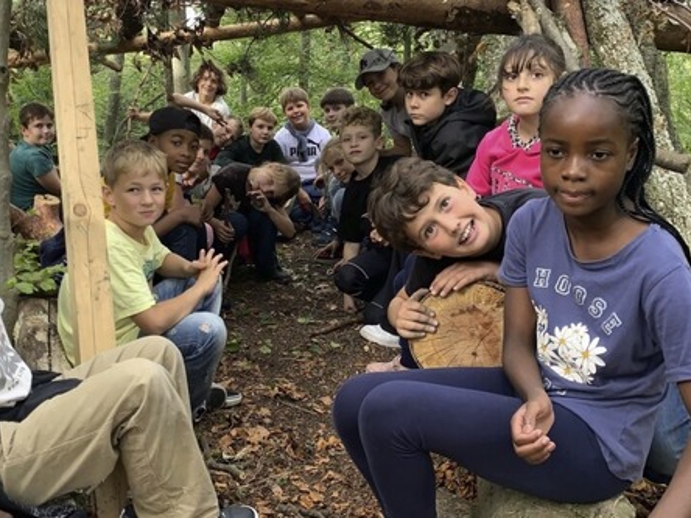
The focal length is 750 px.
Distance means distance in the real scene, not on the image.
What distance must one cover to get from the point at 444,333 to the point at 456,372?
1.35 feet

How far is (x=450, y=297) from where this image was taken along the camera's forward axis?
295 centimetres

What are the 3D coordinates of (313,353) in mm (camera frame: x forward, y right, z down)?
(4833, -207, 611)

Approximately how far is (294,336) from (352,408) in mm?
2634

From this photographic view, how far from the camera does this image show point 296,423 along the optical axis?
3935 millimetres

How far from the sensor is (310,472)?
3.50 metres

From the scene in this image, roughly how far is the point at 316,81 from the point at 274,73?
1.29 metres

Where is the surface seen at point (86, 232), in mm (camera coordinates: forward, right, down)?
(2802, -986, -101)

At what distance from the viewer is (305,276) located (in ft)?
21.0

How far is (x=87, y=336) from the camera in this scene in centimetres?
283

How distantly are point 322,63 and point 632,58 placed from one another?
36.4 feet

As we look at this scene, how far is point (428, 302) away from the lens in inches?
118

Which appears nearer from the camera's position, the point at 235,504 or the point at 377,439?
the point at 377,439

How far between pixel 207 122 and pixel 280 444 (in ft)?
14.0

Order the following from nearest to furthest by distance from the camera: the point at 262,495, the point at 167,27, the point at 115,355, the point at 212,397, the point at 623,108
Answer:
the point at 623,108 < the point at 115,355 < the point at 262,495 < the point at 212,397 < the point at 167,27

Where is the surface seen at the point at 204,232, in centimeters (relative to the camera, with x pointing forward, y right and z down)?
(521, -99, -19)

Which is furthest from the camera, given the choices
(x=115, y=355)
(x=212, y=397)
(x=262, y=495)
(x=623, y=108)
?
(x=212, y=397)

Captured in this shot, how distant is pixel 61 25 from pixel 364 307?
10.2ft

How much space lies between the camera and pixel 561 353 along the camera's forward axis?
7.41 ft

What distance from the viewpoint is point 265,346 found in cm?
490

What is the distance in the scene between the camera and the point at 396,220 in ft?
9.03

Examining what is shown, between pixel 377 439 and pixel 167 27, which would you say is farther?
pixel 167 27

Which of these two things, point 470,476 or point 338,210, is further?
point 338,210
